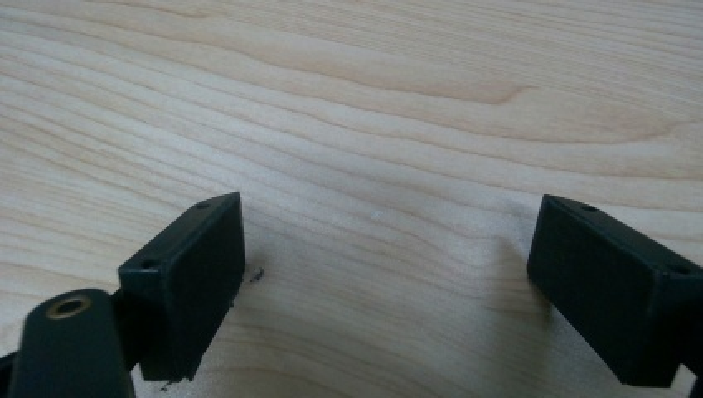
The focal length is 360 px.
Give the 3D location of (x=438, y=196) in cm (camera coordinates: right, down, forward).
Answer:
(2.8, -0.1, 11.6)

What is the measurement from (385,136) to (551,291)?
69 mm

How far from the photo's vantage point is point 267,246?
110 millimetres

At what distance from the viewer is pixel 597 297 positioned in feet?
0.231

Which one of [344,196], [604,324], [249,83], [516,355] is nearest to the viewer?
[604,324]

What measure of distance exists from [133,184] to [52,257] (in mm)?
31

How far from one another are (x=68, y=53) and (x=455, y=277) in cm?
17.3

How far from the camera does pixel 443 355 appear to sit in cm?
9.6

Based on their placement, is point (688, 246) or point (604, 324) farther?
point (688, 246)

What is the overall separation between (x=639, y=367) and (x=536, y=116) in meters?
0.091

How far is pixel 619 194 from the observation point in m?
0.116

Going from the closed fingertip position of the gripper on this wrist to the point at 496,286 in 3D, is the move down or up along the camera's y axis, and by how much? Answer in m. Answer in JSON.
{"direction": "down", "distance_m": 0.019}

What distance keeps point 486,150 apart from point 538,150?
0.70 inches

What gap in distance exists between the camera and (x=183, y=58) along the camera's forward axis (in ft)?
0.474

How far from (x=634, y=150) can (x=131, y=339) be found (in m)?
0.154

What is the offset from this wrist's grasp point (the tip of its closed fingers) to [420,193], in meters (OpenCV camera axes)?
(0.014, -0.008, 0.004)

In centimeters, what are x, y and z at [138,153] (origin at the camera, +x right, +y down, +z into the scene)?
(-7.4, -1.6, 12.5)

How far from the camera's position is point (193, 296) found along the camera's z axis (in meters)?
0.068

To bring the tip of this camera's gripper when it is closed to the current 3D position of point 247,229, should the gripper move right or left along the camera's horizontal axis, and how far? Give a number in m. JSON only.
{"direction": "left", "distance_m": 0.041}

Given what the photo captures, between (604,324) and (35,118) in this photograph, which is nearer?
(604,324)

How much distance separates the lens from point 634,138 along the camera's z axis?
125 mm

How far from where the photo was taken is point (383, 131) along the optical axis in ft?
0.418

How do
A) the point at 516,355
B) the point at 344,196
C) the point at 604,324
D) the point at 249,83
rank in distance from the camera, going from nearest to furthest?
the point at 604,324, the point at 516,355, the point at 344,196, the point at 249,83

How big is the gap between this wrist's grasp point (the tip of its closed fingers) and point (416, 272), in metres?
0.020

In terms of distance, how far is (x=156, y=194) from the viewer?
0.117m

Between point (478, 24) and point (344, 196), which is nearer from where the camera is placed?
point (344, 196)

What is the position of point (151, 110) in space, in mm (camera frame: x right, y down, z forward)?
(-74, -33, 133)
